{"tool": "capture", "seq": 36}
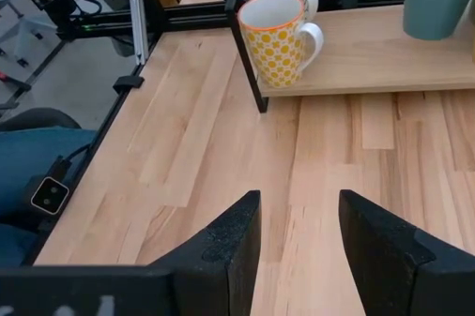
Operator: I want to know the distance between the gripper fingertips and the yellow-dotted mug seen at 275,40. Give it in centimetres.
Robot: 30.4 centimeters.
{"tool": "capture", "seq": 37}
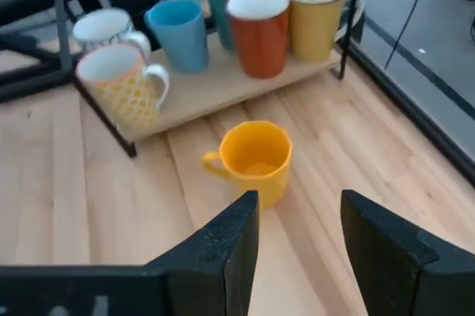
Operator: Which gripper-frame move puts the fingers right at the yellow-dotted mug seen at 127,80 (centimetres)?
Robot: Left by 19.9 centimeters, up by 0.1 centimeters, forward by 29.8 centimeters.
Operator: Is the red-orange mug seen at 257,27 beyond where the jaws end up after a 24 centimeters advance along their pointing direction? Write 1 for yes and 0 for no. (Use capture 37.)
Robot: 1
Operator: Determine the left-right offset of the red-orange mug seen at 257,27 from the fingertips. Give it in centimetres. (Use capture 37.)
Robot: Left by 3.6 centimeters.
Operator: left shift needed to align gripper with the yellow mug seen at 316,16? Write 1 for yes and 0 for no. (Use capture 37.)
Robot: 0
